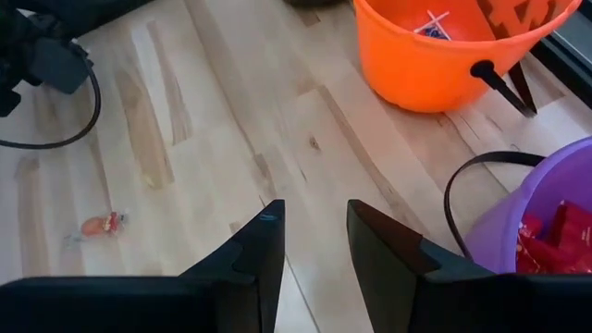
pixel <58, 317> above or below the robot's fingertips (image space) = below
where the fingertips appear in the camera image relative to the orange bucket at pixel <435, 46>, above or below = below
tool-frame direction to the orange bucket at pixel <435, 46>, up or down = up
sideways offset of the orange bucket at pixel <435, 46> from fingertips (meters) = right: 0.093
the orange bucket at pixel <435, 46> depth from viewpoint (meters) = 0.221
